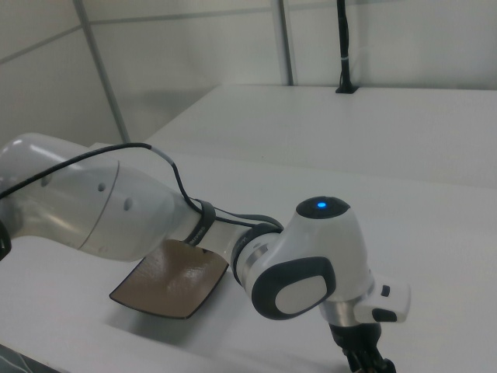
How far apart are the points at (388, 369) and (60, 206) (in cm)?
49.6
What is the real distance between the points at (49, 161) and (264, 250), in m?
0.289
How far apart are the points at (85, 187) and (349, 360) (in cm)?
54.3
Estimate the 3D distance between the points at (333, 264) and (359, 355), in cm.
19.2
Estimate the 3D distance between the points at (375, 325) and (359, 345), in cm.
3.8
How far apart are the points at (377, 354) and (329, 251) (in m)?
0.206
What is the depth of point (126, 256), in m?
0.518
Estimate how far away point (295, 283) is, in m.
0.585
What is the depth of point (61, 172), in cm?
47.3
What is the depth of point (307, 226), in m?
0.600
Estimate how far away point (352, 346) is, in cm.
68.6
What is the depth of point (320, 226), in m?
0.594
